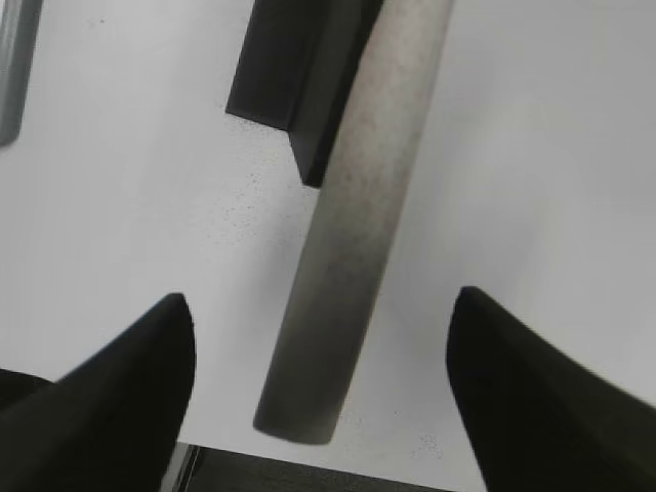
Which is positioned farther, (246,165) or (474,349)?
(246,165)

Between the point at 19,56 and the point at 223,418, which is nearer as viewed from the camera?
the point at 19,56

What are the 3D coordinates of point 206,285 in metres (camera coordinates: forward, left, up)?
(0.260, 0.064, -0.030)

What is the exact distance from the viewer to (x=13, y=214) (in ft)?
0.779

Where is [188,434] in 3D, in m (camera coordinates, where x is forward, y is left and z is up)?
(0.287, 0.080, -0.117)

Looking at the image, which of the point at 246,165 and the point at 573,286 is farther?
the point at 573,286

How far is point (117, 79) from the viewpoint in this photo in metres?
0.226

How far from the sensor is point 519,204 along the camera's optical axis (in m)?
0.268

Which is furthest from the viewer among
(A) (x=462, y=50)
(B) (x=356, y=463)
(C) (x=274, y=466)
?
(C) (x=274, y=466)

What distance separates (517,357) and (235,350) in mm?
209

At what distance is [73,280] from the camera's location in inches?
9.87

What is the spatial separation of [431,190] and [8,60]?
0.199m

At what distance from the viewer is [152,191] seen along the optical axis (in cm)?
24.2

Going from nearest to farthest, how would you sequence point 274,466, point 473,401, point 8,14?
point 473,401 → point 8,14 → point 274,466

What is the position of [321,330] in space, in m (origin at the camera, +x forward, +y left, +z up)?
(0.106, 0.002, -0.022)

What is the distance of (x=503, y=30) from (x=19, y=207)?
24.2 cm

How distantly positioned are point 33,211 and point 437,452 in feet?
0.869

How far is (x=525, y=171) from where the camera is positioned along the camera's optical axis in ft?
0.862

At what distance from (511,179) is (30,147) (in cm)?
23.3

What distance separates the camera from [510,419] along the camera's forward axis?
0.297ft

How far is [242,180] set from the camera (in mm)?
246

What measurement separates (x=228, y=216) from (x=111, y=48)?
0.090 metres

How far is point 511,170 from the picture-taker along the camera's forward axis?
26.2 centimetres
